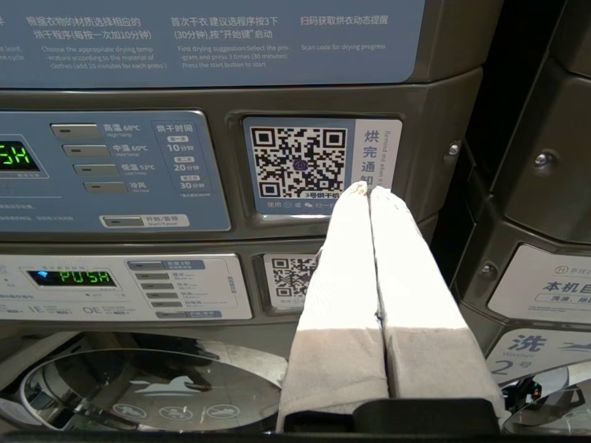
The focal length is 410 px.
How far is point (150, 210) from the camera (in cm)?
29.0
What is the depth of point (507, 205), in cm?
33.7
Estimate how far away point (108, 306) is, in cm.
38.1
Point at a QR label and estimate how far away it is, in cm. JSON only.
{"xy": [299, 152], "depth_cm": 26.4}
